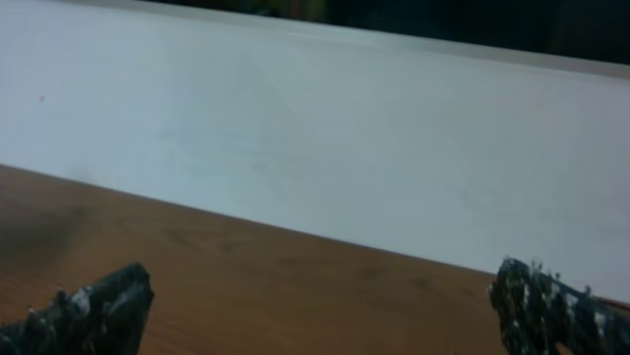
[request] Which one is more in the foreground, point (x=198, y=279) or point (x=609, y=273)?
[reply] Measured from the camera, the closer of point (x=198, y=279) and point (x=609, y=273) is point (x=198, y=279).
[request] Estimate the camera's range to point (x=434, y=88).
[reply] The estimated depth of point (x=434, y=88) from the camera is 55.4 cm.
[request] Give me the difference in range between point (x=110, y=21) and point (x=564, y=101), the first being farther.
[reply] Measured from the camera, point (x=110, y=21) sits behind point (x=564, y=101) by 8.5 cm.
[request] What is the true 3D distance from point (x=434, y=88) to point (x=564, y=101)?
[reply] Point (x=434, y=88) and point (x=564, y=101) are 19.7 cm apart.
[request] Can you tell how far point (x=315, y=143) is from the camera?
[reply] The camera sees point (x=315, y=143) at a depth of 61.3 cm.
